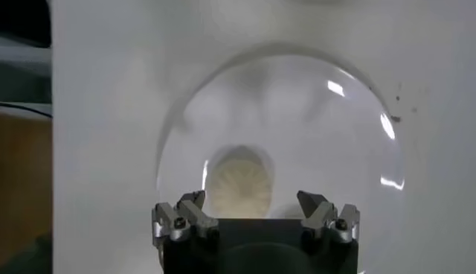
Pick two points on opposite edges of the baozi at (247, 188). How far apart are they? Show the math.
Physical span ≈ 8.2 cm
Opposite edges: (207, 188), (271, 188)
Span in pixels = 271 − 207 = 64 px
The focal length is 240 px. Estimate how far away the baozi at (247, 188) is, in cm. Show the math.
Distance = focal length × physical span / span in pixels = 240 × 8.2 / 64 = 30.7 cm
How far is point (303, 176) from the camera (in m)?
0.324
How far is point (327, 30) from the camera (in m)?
0.319
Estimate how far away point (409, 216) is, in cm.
35.2
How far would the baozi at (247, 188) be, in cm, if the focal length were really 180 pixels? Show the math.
Distance = focal length × physical span / span in pixels = 180 × 8.2 / 64 = 23.1 cm
